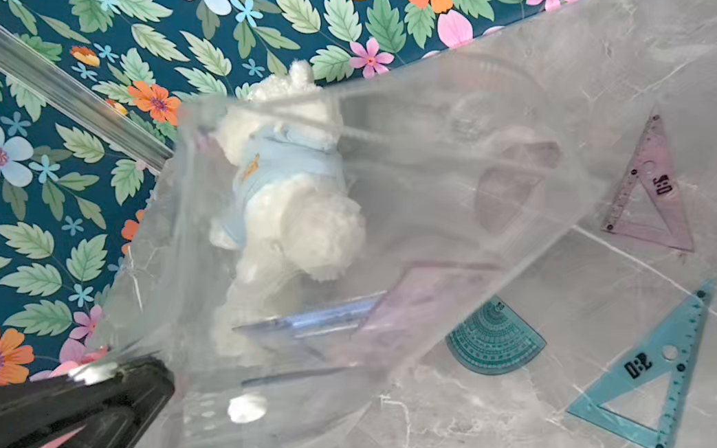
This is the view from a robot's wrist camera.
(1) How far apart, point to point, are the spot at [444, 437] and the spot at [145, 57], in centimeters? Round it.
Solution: 66 centimeters
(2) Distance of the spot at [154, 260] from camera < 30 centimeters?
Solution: no
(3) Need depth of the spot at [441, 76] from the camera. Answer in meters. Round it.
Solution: 0.54 meters
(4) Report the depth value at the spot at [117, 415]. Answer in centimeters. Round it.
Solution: 15 centimeters
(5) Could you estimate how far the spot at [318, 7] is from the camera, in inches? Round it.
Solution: 23 inches
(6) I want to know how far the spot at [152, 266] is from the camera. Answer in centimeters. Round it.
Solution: 74 centimeters
